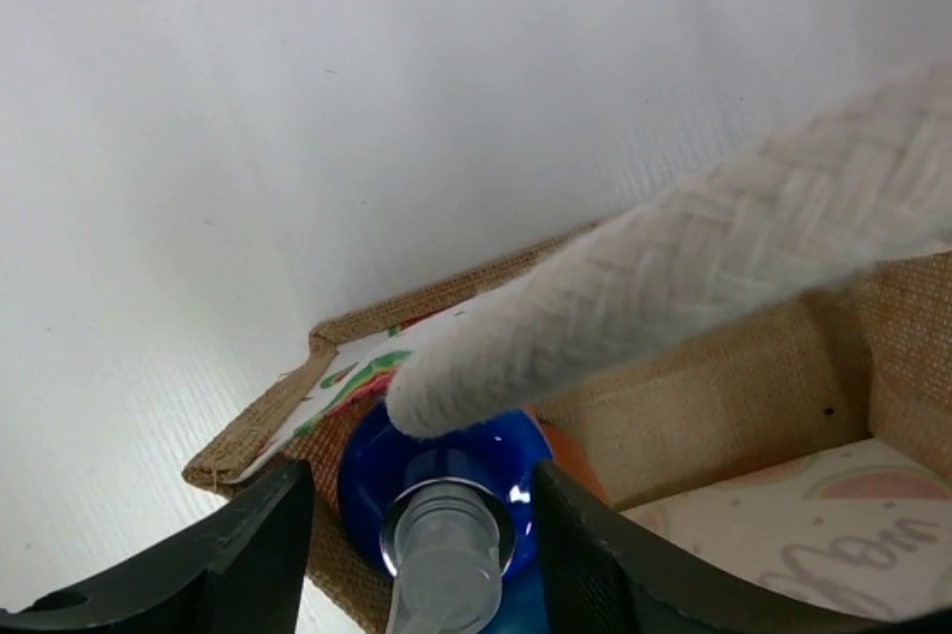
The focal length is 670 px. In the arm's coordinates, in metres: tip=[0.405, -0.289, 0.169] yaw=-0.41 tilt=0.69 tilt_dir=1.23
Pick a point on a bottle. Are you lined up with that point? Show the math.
Bottle: pixel (434, 509)
Spot straight below the gripper: (416, 476)
Error right in the image ≈ 0.004 m
Error up in the image ≈ -0.002 m
Image right, in the arm's axes = (cos(yaw), sin(yaw)) = (cos(-0.41), sin(-0.41)) = (0.917, -0.399)
Image up, in the arm's axes = (-sin(yaw), cos(yaw)) = (0.399, 0.917)
Move = error right × image right + error up × image up = 0.004 × (0.917, -0.399) + (-0.002) × (0.399, 0.917) = (0.003, -0.003) m
New position = tip + move = (0.405, -0.289) + (0.003, -0.003) = (0.408, -0.292) m
Length of the move = √(0.003² + (-0.003)²) = 0.004 m
Lined up (within 0.02 m)? 0.004 < 0.02, so yes
